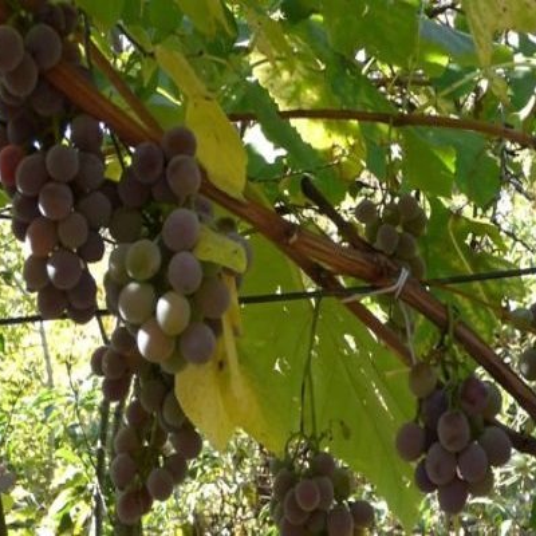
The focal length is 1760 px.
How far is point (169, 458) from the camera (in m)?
1.057
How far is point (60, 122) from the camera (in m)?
0.973
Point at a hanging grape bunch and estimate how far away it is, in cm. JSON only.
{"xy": [169, 256], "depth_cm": 91.2}
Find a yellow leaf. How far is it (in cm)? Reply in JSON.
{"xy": [208, 126], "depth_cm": 99.6}
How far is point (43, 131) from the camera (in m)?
0.975
